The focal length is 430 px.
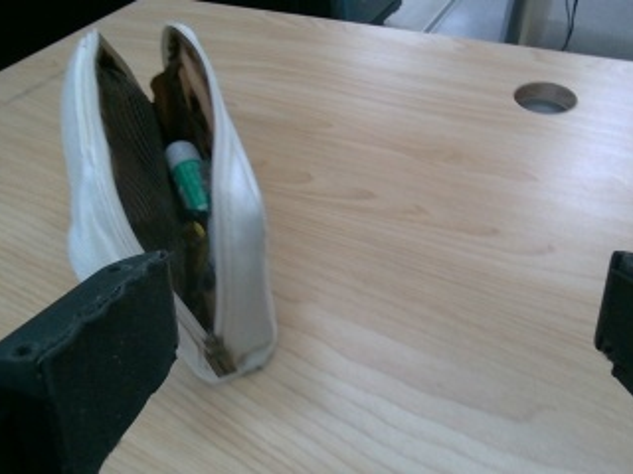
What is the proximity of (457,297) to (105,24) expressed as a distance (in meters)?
0.56

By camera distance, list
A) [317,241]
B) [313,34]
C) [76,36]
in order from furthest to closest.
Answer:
[76,36], [313,34], [317,241]

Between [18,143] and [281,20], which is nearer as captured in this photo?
[18,143]

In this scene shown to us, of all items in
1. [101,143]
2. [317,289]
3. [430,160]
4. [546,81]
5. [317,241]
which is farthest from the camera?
[546,81]

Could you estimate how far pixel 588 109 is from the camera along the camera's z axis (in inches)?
12.80

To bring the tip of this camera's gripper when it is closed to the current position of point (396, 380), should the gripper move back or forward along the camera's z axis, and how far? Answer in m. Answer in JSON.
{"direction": "forward", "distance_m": 0.096}

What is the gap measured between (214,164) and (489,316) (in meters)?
0.16

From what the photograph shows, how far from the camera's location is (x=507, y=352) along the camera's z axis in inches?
8.17

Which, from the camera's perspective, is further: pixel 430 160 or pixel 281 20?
pixel 281 20

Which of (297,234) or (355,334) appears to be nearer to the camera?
(355,334)

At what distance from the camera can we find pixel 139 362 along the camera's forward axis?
0.257 ft

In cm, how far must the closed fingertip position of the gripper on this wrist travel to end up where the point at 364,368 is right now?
11.9

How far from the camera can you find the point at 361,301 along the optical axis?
240 millimetres

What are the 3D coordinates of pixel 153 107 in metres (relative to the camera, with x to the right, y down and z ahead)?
(-0.116, -0.093, 0.318)

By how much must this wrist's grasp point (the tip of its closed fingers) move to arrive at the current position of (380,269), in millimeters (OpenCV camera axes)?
(21, 13, 141)

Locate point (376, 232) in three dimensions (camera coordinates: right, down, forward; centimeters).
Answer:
(3.9, -0.3, 27.2)

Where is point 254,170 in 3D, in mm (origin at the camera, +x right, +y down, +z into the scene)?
(-46, -50, 328)

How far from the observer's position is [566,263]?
23.6 cm

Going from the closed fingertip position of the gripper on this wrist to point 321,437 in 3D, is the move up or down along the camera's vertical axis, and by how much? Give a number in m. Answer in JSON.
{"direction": "down", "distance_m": 0.085}

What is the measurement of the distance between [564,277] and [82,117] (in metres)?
0.25

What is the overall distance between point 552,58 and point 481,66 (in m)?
0.07

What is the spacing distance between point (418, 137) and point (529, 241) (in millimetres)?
124

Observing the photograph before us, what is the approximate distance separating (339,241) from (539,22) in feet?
5.32

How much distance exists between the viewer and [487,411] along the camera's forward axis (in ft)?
0.63

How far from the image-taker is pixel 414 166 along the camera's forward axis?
0.31m

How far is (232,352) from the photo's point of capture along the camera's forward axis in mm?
201

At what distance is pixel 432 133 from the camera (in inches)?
12.99
